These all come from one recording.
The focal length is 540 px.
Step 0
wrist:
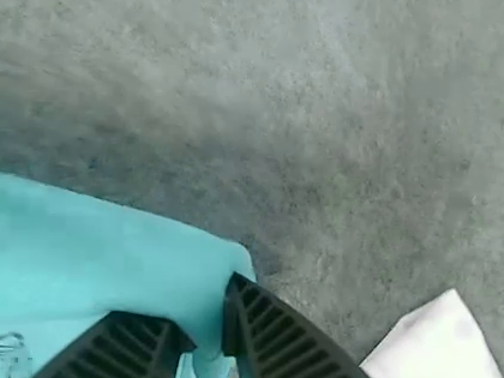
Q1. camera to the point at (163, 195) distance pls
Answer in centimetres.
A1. I'd say 28.5 cm.

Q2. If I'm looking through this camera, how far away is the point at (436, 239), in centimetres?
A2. 32.0 cm or so.

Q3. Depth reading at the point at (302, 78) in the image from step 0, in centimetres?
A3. 30.8 cm from the camera.

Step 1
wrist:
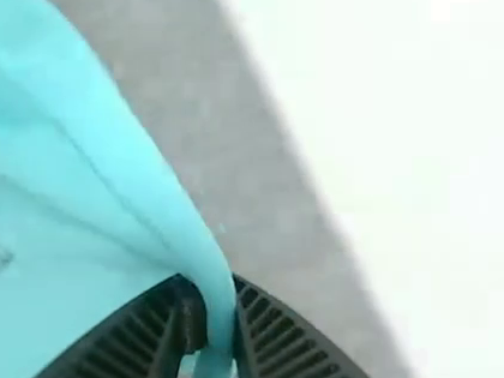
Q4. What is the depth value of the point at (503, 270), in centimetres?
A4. Its depth is about 43.0 cm.

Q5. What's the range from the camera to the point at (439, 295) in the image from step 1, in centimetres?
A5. 47.7 cm, roughly.

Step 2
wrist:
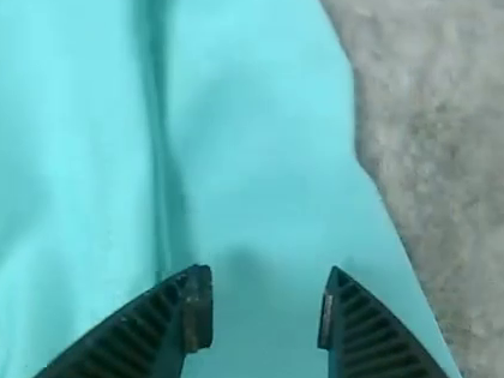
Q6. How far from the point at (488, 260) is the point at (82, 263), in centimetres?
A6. 11.3 cm or so.

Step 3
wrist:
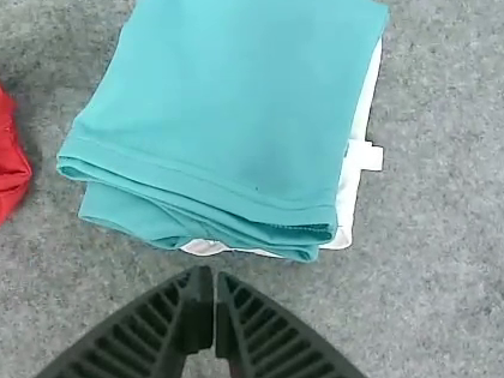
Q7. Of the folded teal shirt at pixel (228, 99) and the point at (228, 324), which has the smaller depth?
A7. The point at (228, 324) sits closer.

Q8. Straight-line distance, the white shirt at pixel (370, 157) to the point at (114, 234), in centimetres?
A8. Somewhere around 15.1 cm.

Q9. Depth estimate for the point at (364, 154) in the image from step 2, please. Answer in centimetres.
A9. Looks like 14.2 cm.

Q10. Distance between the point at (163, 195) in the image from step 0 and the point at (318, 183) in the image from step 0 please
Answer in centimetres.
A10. My estimate is 8.7 cm.

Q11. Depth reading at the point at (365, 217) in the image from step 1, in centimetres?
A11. The point at (365, 217) in the image from step 1 sits about 48.8 cm away.

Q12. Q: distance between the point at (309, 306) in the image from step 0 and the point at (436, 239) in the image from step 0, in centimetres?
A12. It comes to 8.7 cm.

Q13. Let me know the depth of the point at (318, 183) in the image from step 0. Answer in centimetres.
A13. 30.5 cm, roughly.

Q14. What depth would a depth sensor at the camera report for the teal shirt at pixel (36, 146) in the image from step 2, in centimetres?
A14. Estimated at 12.8 cm.

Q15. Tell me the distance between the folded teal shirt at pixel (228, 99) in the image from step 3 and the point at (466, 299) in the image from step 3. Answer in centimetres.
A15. Approximately 18.7 cm.

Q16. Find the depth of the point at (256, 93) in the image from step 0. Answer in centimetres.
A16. It's 30.1 cm away.

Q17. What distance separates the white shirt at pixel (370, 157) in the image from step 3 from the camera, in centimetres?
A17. Looks like 30.8 cm.

